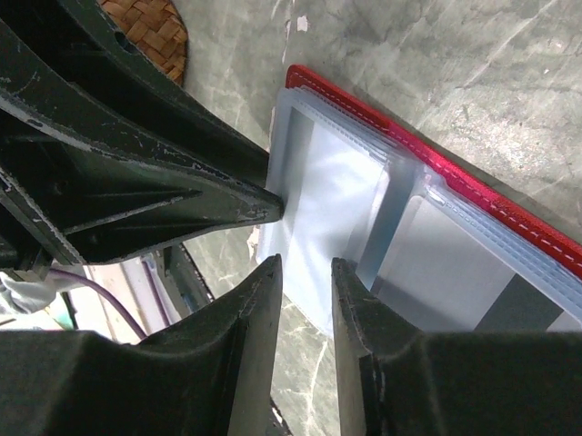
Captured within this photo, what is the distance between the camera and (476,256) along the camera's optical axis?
0.334ft

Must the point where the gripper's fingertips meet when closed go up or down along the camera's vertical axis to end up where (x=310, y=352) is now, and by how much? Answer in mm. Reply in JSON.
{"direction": "down", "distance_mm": 59}

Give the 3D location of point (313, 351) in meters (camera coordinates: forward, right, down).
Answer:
(0.222, 0.013, 0.075)

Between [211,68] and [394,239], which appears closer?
[394,239]

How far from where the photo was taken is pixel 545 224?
0.307 ft

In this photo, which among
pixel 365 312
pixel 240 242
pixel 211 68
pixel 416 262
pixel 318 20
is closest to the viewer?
pixel 365 312

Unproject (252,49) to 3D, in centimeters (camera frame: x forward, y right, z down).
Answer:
(19.0, -1.8, -8.1)

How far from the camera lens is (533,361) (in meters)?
0.030

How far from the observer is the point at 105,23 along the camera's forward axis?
5.45 inches

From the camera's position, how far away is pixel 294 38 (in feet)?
0.527

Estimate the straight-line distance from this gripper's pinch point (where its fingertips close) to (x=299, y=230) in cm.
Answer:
1.9

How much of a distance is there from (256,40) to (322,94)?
5.8cm

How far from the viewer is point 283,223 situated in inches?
6.78

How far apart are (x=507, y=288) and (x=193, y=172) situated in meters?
0.106

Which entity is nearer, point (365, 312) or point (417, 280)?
point (365, 312)

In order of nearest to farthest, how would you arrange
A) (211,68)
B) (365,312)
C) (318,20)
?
(365,312) → (318,20) → (211,68)

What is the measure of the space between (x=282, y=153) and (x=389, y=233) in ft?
0.178

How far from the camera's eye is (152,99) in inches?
5.65

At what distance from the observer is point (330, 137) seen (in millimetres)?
135

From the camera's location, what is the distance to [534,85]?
0.290 ft

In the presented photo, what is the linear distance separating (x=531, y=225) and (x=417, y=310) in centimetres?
4.4

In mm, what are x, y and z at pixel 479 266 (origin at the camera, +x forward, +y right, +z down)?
(101, 50, 13)

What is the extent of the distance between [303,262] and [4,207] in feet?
0.357

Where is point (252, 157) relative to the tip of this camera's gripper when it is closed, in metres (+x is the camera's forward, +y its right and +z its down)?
(0.019, -0.022, -0.044)

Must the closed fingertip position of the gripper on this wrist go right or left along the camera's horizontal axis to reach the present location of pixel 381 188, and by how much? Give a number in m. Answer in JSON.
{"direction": "right", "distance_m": 0.023}

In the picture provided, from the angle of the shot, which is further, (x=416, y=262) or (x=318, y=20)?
(x=318, y=20)
